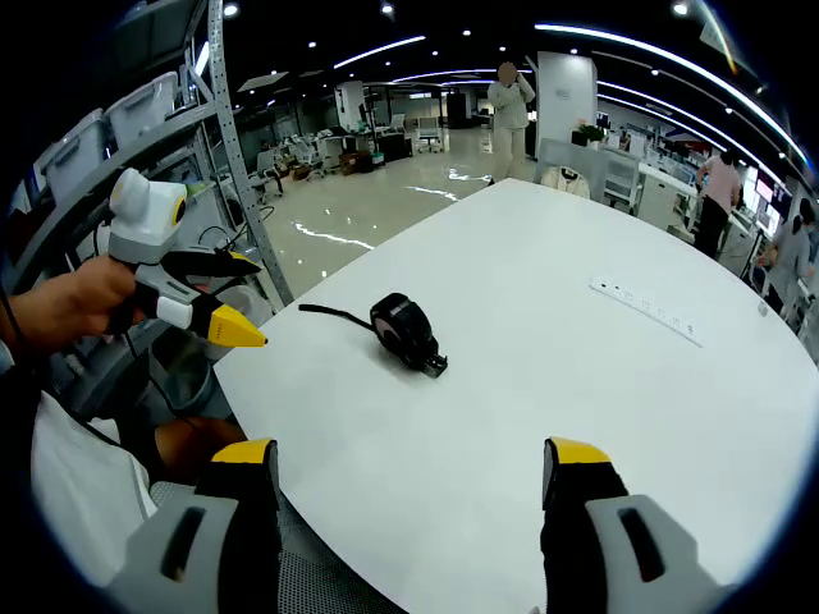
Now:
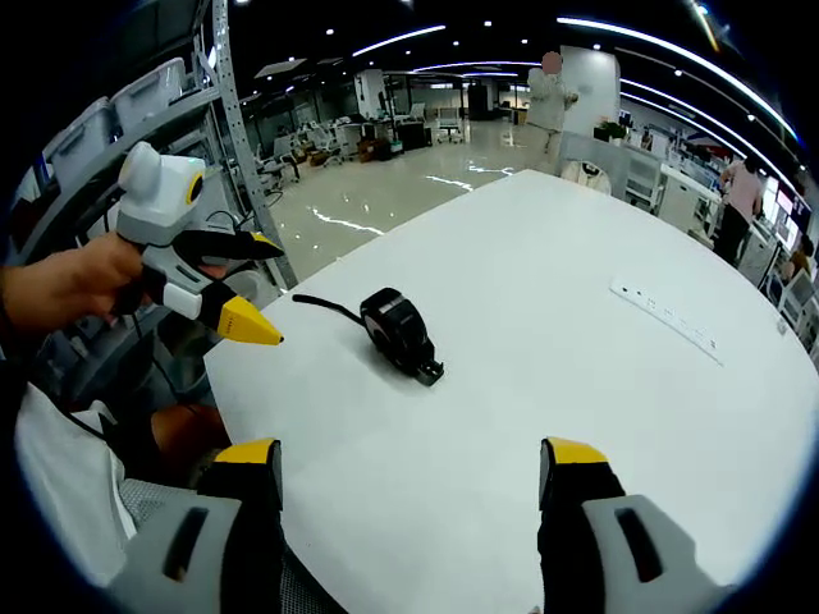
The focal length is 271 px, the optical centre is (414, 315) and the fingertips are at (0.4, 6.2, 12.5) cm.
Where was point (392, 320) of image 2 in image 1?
[401, 321]
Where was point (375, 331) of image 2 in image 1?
[385, 332]
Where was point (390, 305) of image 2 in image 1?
[399, 307]
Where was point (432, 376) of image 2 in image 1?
[438, 369]
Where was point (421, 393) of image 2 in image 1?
[428, 386]
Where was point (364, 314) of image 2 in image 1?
[374, 316]
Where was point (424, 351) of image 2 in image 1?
[430, 347]
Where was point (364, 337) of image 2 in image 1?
[371, 339]
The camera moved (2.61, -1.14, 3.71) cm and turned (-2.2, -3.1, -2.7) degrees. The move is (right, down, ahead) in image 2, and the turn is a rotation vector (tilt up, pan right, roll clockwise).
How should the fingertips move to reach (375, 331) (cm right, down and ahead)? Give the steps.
In image 1: (385, 332)
Lens distortion: small
With the camera's turn undone = (385, 332) rotated by (2.2, 3.1, 2.7) degrees = (399, 320)
Disparity in x = 399 − 375 = 24 px
Pixels from centre = 399 − 414 = -15 px
Depth = (focal length × move right − pixels from centre × move ahead) / disparity = (271 × 2.61 − (-15) × 3.71) / 24 = (707.31 − (-55.65)) / 24 = 762.96 / 24 = 31.8 cm
Right of the camera = (x − centre x) × depth / focal length = (375 − 414) × 31.8 / 271 = -4.6 cm
Down from the camera = (y − centre y) × depth / focal length = (331 − 315) × 31.8 / 271 = 1.9 cm
Offset = (right, down, depth) − fingertips = (-4.6, 1.9, 31.8) − (0.4, 6.2, 12.5) = (-5.0, -4.3, 19.3) cm
Between the fingers? no
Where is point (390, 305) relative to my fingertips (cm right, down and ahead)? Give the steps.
In image 1: (399, 307)
Lens distortion: small
With the camera's turn undone = (399, 307) rotated by (2.2, 3.1, 2.7) degrees = (414, 296)
Disparity in x = 414 − 390 = 24 px
Pixels from centre = 414 − 414 = 0 px
Depth = (focal length × move right − pixels from centre × move ahead) / disparity = (271 × 2.61 − 0 × 3.71) / 24 = (707.31 − 0) / 24 = 707.31 / 24 = 29.5 cm
Right of the camera = (x − centre x) × depth / focal length = (390 − 414) × 29.5 / 271 = -2.6 cm
Down from the camera = (y − centre y) × depth / focal length = (305 − 315) × 29.5 / 271 = -1.1 cm
Offset = (right, down, depth) − fingertips = (-2.6, -1.1, 29.5) − (0.4, 6.2, 12.5) = (-3.0, -7.3, 17.0) cm
Between the fingers? no
